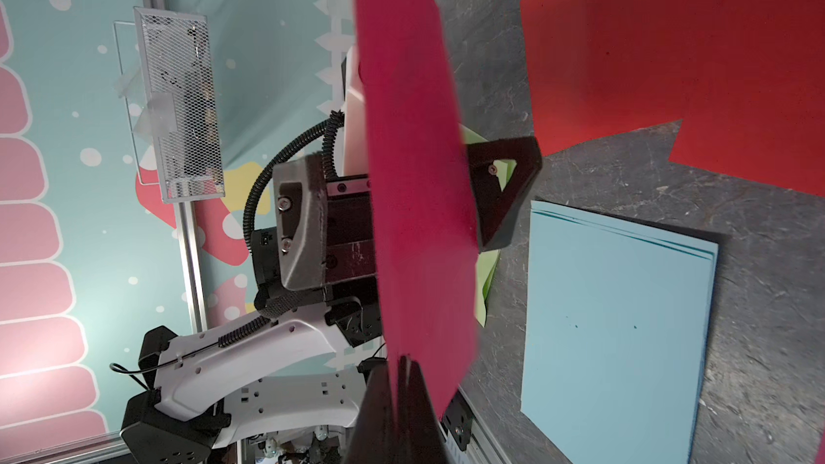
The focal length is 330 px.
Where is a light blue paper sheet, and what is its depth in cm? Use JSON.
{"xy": [619, 277], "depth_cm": 25.1}
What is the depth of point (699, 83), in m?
0.196
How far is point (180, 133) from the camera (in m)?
0.489
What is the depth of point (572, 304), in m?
0.294
